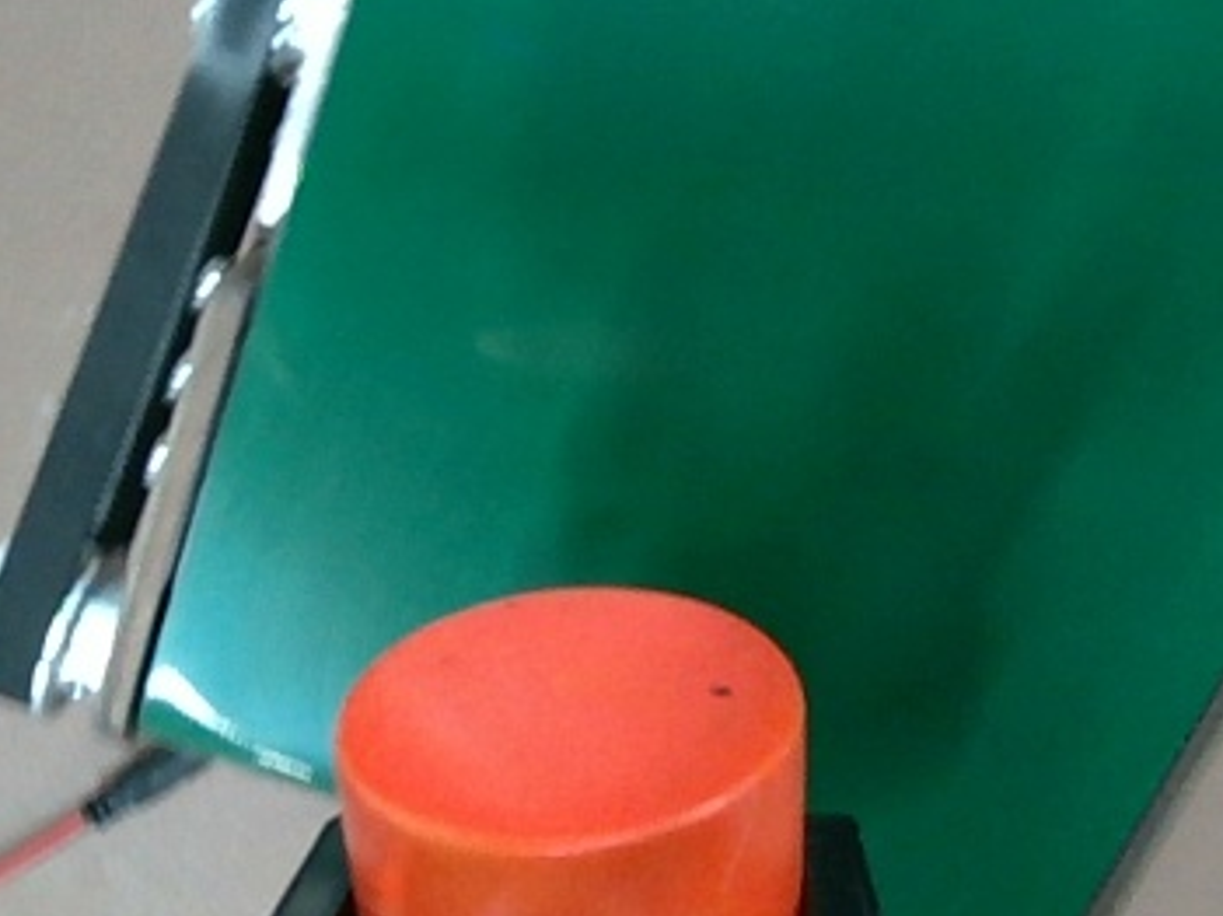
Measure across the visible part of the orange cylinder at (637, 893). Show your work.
Actual size: about 4.1 cm
Edges: (358, 893), (798, 893)
Size in the image = 798 - 358 = 440 px
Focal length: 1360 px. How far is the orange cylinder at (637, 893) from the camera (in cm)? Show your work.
Distance = focal length * actual size / size in the image = 1360 * 4.1 / 440 = 12.7 cm
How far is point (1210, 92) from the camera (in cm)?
17.3
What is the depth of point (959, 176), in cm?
17.9
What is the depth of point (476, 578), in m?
0.20
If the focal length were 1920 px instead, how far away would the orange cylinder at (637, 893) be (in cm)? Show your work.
Distance = focal length * actual size / size in the image = 1920 * 4.1 / 440 = 17.9 cm
